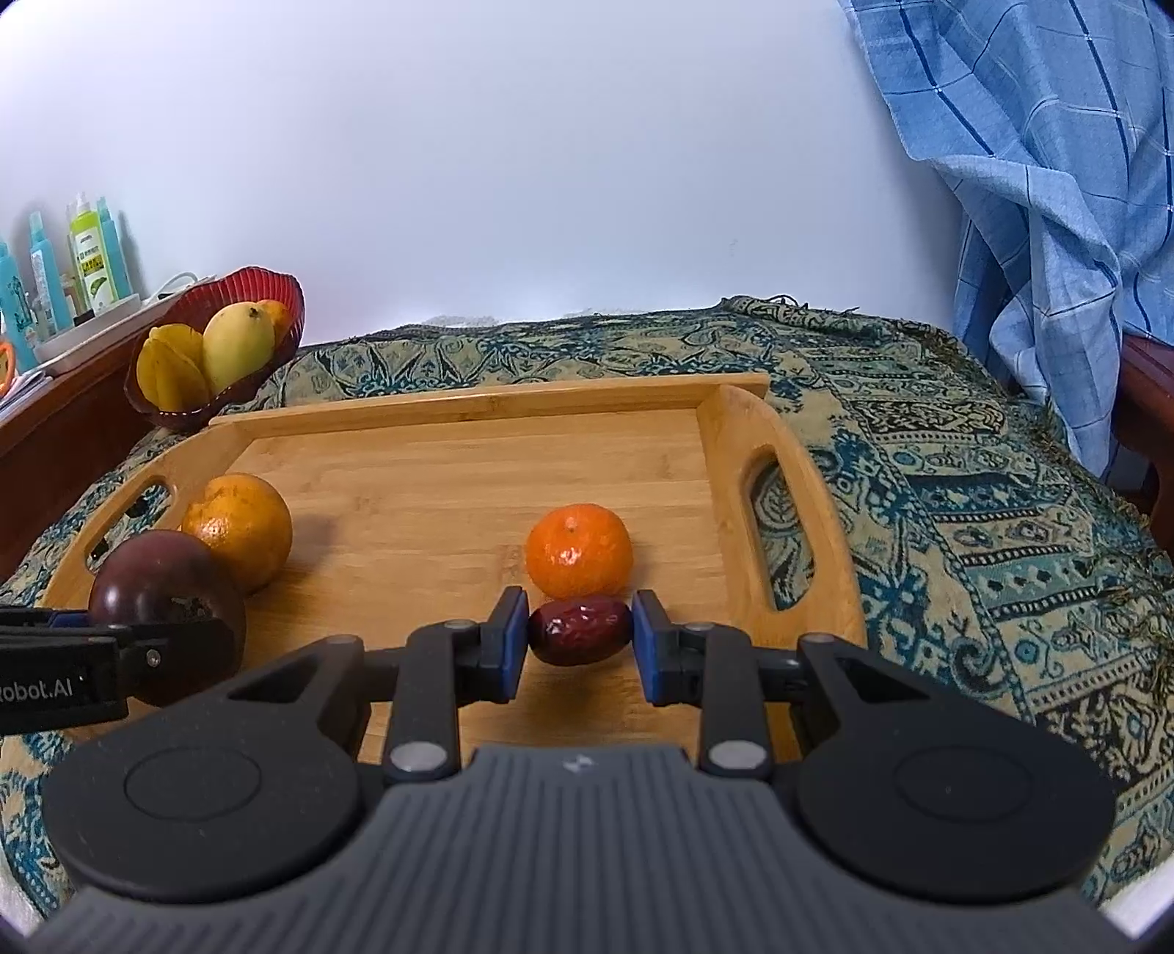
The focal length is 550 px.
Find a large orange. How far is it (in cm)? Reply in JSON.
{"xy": [580, 548], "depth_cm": 17.8}
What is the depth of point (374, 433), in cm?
31.8
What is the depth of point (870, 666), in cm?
7.6
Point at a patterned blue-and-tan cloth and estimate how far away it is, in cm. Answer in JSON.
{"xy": [1004, 574], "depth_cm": 18.1}
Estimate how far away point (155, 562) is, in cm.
14.4
